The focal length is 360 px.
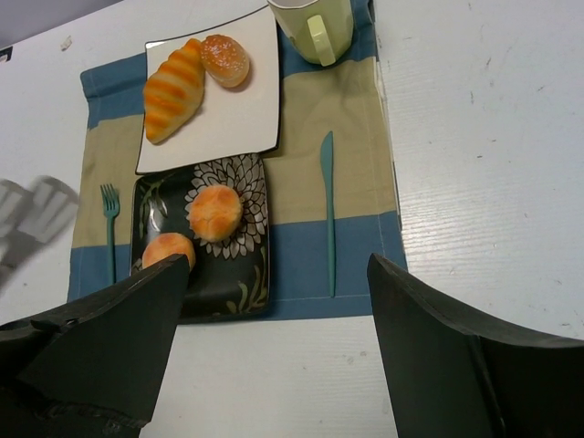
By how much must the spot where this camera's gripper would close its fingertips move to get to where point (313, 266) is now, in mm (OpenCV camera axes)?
(30, 31, 249)

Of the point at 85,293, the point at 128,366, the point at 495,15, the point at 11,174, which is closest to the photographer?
the point at 128,366

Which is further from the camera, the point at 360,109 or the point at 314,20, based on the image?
the point at 360,109

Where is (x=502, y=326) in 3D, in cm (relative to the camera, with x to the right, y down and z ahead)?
(4.7, 2.3, 8.0)

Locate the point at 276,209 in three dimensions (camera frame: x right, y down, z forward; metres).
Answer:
(-0.018, -0.018, 0.423)

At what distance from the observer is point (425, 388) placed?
0.09 m

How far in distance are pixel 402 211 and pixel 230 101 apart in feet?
0.89

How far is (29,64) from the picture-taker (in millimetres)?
681

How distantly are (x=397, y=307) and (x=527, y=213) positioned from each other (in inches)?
11.80

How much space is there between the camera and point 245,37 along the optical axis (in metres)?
0.49

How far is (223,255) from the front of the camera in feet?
1.42

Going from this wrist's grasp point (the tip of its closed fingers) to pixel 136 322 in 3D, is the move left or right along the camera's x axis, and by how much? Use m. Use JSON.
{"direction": "left", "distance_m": 0.038}

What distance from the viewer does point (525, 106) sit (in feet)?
1.19

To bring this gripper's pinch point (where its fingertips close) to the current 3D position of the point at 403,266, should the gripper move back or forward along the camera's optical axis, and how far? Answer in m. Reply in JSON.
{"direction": "forward", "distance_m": 0.216}

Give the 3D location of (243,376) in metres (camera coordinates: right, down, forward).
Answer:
(-0.055, 0.171, 0.399)

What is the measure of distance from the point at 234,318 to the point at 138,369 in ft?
1.06

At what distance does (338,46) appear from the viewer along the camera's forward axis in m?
0.41

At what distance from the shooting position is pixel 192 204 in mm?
428

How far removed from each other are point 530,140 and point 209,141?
1.213 ft

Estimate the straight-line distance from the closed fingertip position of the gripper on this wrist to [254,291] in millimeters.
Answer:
259

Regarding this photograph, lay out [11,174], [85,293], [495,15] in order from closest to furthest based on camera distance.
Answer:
1. [495,15]
2. [85,293]
3. [11,174]

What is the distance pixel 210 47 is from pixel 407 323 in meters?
0.45

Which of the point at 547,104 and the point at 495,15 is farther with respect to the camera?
the point at 495,15

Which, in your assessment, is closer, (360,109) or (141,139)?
(360,109)

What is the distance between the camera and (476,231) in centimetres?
35.1

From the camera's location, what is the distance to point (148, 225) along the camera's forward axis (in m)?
0.47

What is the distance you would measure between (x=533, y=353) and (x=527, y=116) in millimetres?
391
